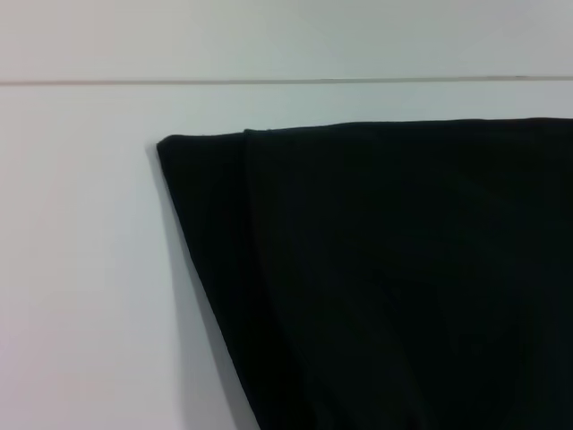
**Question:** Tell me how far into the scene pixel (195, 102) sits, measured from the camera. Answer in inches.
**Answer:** Depth: 12.4 inches.

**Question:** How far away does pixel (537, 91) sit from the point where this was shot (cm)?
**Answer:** Looks like 43.2 centimeters.

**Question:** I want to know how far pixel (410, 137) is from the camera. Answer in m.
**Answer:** Its depth is about 0.347 meters.

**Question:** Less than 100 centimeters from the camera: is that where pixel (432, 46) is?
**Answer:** Yes

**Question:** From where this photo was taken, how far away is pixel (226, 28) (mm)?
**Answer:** Roughly 366 millimeters.

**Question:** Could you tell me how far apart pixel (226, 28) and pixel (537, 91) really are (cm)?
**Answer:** About 24.8 centimeters.

